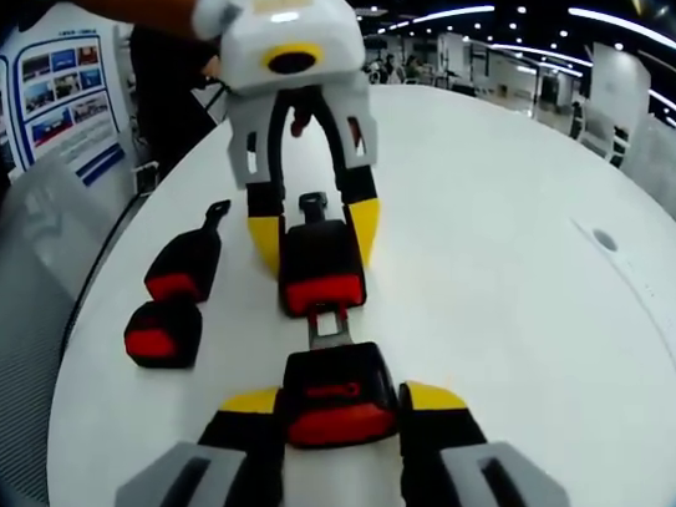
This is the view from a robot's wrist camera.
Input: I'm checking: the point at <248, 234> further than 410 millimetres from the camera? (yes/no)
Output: No
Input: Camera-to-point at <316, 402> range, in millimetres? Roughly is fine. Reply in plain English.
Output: It's about 97 millimetres away.
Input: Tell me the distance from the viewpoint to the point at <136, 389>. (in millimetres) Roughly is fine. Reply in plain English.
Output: The point at <136, 389> sits about 122 millimetres away.
